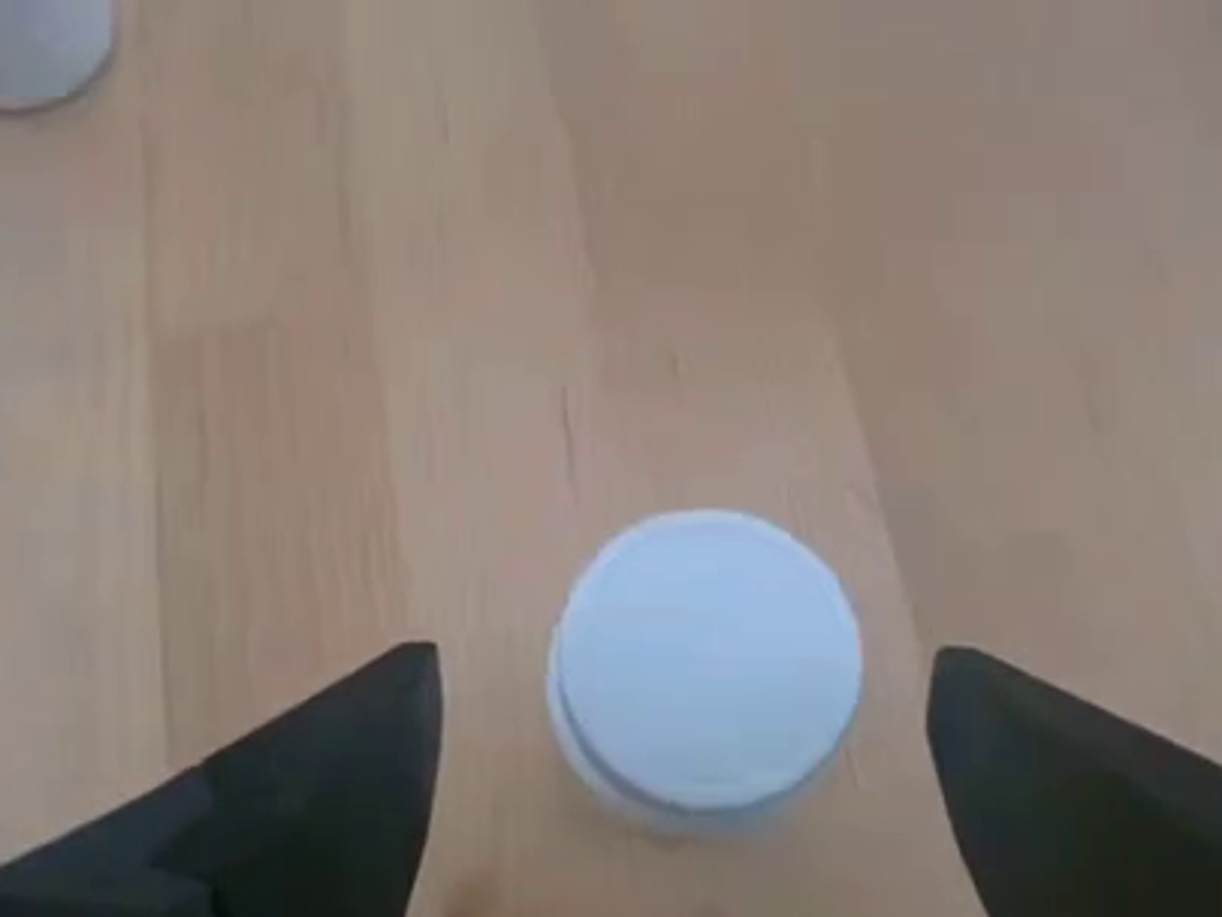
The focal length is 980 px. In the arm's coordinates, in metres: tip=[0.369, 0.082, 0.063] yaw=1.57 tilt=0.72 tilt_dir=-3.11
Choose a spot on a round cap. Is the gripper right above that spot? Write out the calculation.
Round cap: at (704, 656)
Where the gripper would land: (690, 707)
Offset right in the image ≈ 0.001 m
Offset up in the image ≈ 0.005 m
Image right, in the arm's axes = (cos(yaw), sin(yaw)) = (cos(1.57), sin(1.57)) = (0.001, 1.000)
Image up, in the arm's axes = (-sin(yaw), cos(yaw)) = (-1.000, 0.001)
Move = offset right × image right + offset up × image up = 0.001 × (0.001, 1.000) + 0.005 × (-1.000, 0.001) = (-0.005, 0.001) m
Target = tip + move = (0.369, 0.082) + (-0.005, 0.001) = (0.364, 0.083) m
Distance to move = √((-0.005)² + 0.001²) = 0.005 m
Lined up (within 0.02 m)? 0.005 < 0.02, so yes
